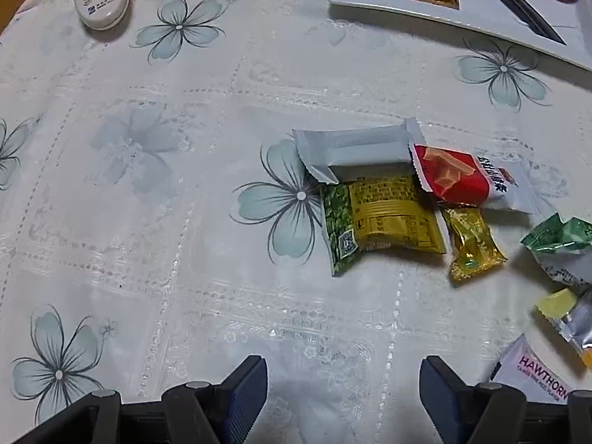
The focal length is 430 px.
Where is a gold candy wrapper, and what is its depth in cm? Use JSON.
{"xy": [477, 254], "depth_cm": 22.8}
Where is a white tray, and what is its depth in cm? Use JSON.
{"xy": [583, 24], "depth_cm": 30.0}
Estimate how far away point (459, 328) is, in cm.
22.6
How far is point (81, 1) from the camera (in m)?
0.262
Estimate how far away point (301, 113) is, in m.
0.261
